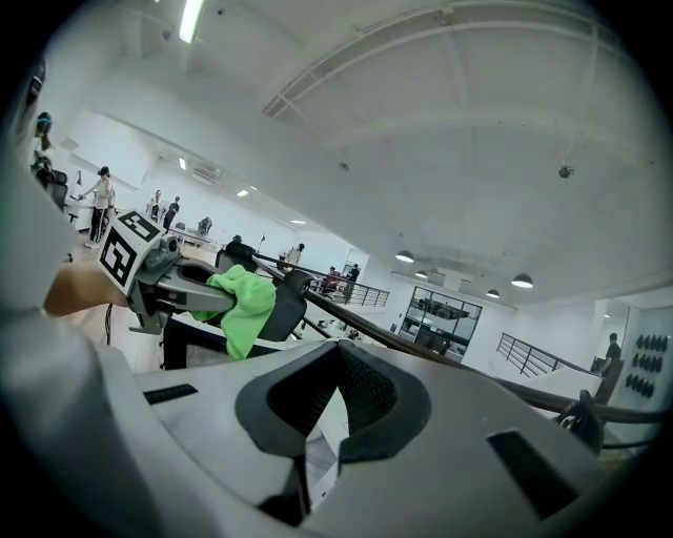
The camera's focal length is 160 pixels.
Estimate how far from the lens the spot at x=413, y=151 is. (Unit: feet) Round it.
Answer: roughly 8 feet
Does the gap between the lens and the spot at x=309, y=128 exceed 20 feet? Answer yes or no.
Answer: no
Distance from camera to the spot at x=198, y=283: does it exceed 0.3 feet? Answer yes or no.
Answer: yes
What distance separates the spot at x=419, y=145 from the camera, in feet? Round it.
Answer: roughly 7 feet
